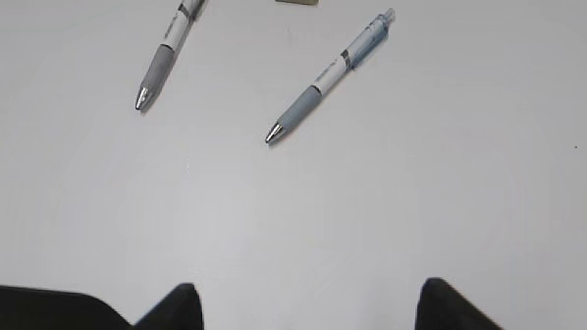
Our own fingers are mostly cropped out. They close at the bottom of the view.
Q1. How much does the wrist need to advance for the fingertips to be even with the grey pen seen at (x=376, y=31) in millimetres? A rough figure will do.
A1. approximately 288 mm

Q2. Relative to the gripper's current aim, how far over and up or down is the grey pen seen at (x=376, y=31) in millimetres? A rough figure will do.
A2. right 55 mm and up 50 mm

